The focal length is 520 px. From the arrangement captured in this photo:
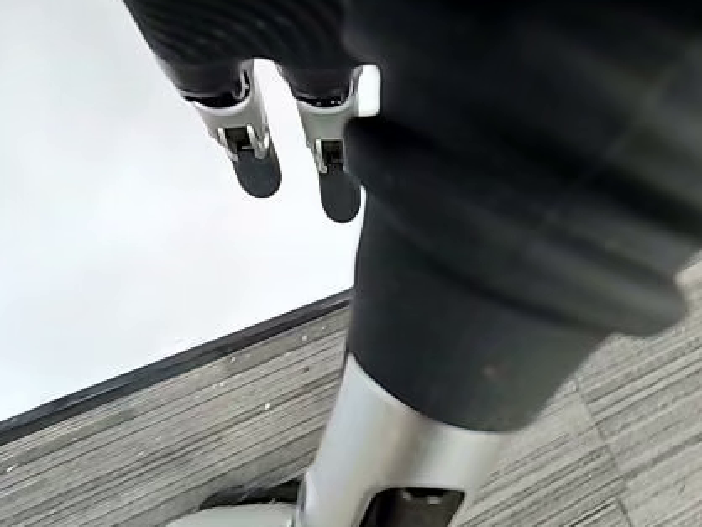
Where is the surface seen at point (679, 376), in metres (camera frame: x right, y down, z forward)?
(0.423, 0.145, 0.649)

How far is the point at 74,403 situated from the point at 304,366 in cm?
22.1

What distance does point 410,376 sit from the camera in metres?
0.063

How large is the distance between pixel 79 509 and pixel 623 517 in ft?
1.928

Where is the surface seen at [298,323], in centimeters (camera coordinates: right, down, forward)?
(-5.6, 6.4, 55.7)

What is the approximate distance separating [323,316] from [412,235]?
0.515 metres

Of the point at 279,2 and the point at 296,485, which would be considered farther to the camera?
the point at 296,485

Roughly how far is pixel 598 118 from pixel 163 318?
0.475 m

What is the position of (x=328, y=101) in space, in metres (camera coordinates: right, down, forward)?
(-0.005, -0.041, 0.144)

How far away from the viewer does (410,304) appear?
6.1 centimetres

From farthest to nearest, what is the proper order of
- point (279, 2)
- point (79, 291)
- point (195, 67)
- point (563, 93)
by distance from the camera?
point (79, 291)
point (195, 67)
point (279, 2)
point (563, 93)

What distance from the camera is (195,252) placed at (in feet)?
1.478

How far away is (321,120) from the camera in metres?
0.151

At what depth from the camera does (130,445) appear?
0.507 metres

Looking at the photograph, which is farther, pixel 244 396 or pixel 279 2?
pixel 244 396

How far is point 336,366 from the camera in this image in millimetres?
565

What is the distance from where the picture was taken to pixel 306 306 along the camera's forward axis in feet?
1.782

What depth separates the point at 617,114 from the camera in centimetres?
4.7

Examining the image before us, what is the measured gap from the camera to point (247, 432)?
529 mm

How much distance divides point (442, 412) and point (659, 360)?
2.332 feet

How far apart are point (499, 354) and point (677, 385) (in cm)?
72.5

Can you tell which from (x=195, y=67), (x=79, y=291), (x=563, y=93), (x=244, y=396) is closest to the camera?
(x=563, y=93)

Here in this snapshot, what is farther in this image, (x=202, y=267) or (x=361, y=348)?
(x=202, y=267)
